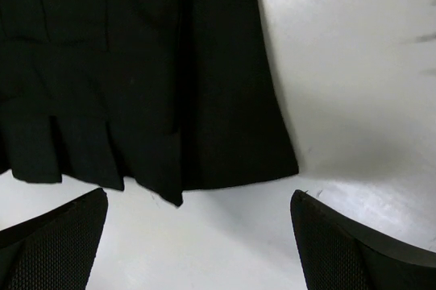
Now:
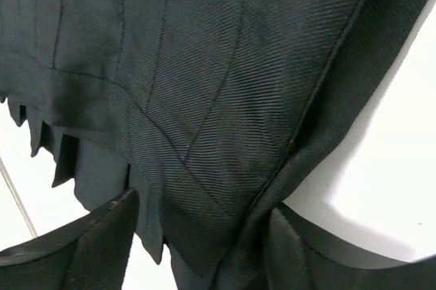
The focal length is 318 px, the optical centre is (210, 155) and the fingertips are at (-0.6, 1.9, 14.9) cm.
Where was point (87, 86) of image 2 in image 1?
out of view
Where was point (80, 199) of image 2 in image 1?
[23, 176]
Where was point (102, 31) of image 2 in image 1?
out of view
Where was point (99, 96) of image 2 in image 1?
out of view
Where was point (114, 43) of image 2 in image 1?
out of view
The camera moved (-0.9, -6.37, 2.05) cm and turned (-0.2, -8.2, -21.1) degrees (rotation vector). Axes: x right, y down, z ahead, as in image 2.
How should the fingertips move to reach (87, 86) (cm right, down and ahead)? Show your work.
Match in image 1: out of view, so can't triangulate
Depth ≈ 18.5 cm
Right of the camera = (x − centre x) × depth / focal length = (87 − 210) × 18.5 / 318 = -7.2 cm
Down from the camera = (y − centre y) × depth / focal length = (86 − 155) × 18.5 / 318 = -4.0 cm
From the fingertips = (right, down, depth) − fingertips = (-7.2, -4.0, 18.5) − (-0.6, 1.9, 14.9) = (-6.6, -5.9, 3.6) cm
Between the fingers? no
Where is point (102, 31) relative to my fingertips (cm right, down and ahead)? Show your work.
Match in image 1: out of view, so can't triangulate
Depth ≈ 16.9 cm
Right of the camera = (x − centre x) × depth / focal length = (102 − 210) × 16.9 / 318 = -5.7 cm
Down from the camera = (y − centre y) × depth / focal length = (31 − 155) × 16.9 / 318 = -6.6 cm
From the fingertips = (right, down, depth) − fingertips = (-5.7, -6.6, 16.9) − (-0.6, 1.9, 14.9) = (-5.1, -8.5, 2.0) cm
Between the fingers? no
